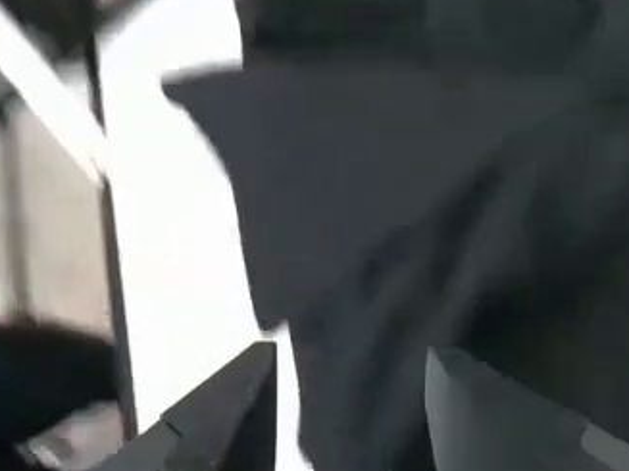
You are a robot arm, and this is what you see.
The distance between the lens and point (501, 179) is 11in.
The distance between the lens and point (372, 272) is 12in.
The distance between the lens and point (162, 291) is 16in.
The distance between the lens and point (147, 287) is 17in.
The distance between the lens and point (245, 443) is 3in.
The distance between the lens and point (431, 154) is 12in.
